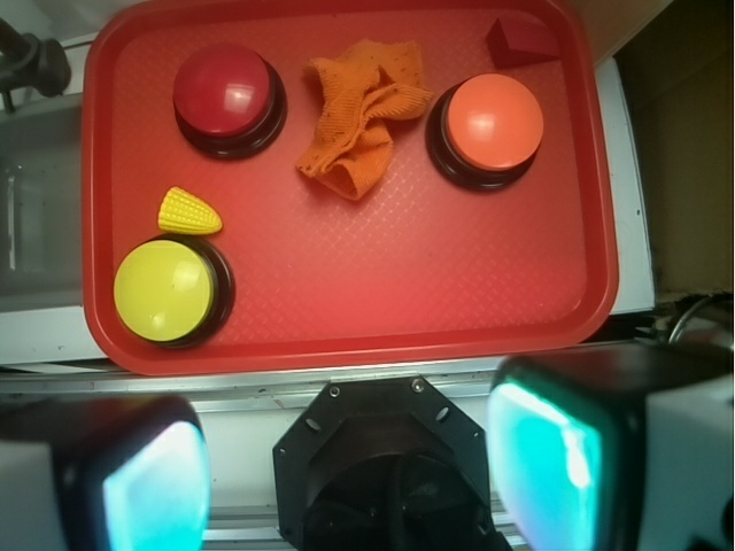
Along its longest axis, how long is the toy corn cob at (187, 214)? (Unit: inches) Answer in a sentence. The true length of the toy corn cob at (187, 214), not its pixel size, is 1.6 inches.
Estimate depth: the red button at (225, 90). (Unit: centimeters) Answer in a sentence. Along the camera's viewing axis, the red button at (225, 90) is 26.2 centimeters out.
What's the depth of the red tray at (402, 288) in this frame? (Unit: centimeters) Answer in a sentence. The camera is separated from the red tray at (402, 288) by 29.5 centimeters.
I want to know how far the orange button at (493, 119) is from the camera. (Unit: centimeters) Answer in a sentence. Looking through the camera, the orange button at (493, 119) is about 26.0 centimeters away.
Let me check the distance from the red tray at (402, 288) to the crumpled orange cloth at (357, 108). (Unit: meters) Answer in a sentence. Measured point to point, the red tray at (402, 288) and the crumpled orange cloth at (357, 108) are 0.134 meters apart.
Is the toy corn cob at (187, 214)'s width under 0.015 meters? No
